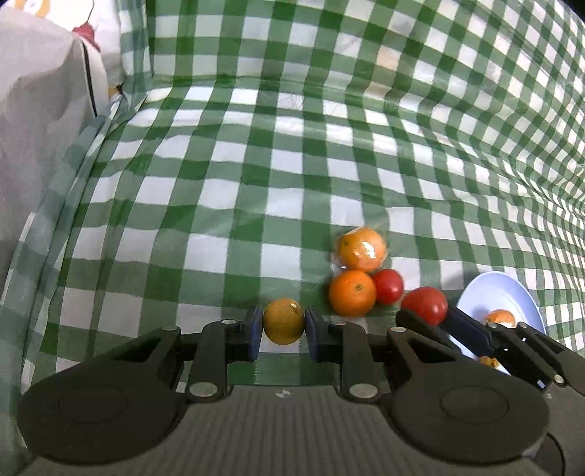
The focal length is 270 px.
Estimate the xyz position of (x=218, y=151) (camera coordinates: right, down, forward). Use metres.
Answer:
(-0.069, -0.095, 0.262)

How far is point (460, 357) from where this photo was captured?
68 millimetres

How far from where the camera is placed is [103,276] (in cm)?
18.0

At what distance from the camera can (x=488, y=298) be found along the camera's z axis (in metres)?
0.235

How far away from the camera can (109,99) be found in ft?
0.832

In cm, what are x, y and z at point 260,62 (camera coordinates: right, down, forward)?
(-3.2, -24.0, 30.2)

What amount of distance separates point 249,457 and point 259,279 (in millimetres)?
174

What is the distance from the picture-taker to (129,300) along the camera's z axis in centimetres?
17.8

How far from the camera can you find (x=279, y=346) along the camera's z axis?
19.3 centimetres

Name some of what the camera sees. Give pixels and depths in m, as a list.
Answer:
- small tomato (388, 286): 0.213 m
- green checked cloth (226, 190): 0.240 m

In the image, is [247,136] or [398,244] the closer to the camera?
[398,244]

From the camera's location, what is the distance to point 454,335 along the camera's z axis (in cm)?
15.0

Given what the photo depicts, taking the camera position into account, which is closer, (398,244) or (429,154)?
(398,244)

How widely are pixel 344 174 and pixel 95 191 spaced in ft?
0.846

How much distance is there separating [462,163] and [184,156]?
37.7 centimetres

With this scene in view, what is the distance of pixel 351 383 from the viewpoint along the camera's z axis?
6.2 cm

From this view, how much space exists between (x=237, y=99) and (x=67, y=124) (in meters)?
0.217

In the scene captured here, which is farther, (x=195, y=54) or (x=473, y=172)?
(x=473, y=172)
